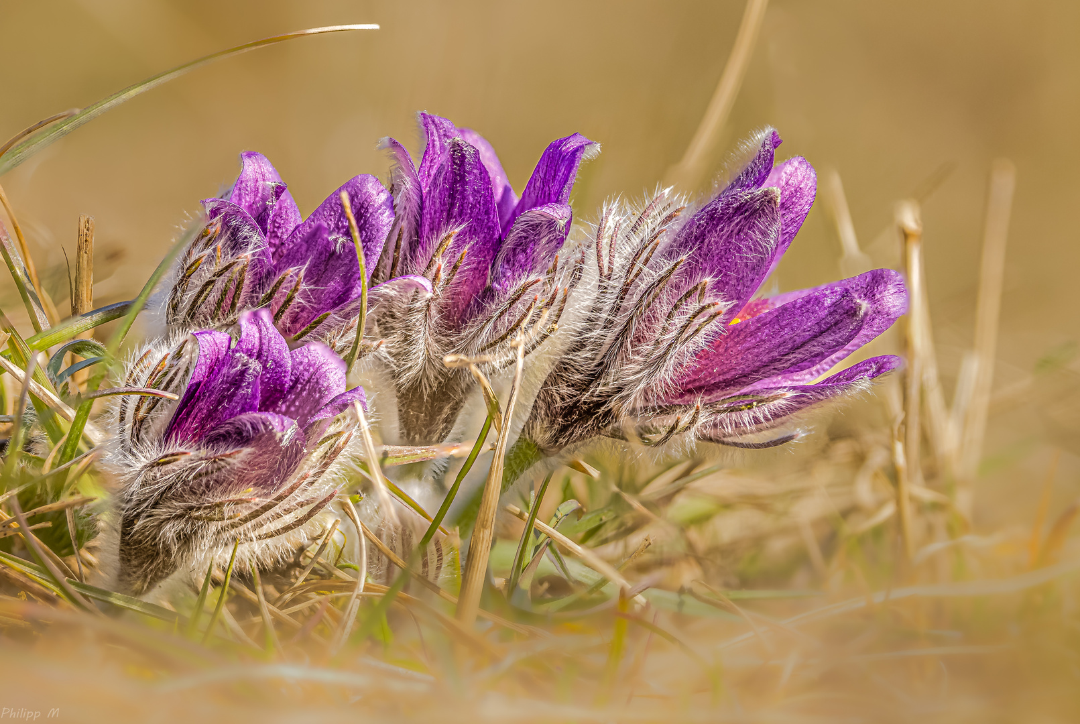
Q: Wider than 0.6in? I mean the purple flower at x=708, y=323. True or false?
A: True
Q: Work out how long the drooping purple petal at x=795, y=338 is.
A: 1.1in
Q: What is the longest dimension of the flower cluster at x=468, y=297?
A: 3.4in
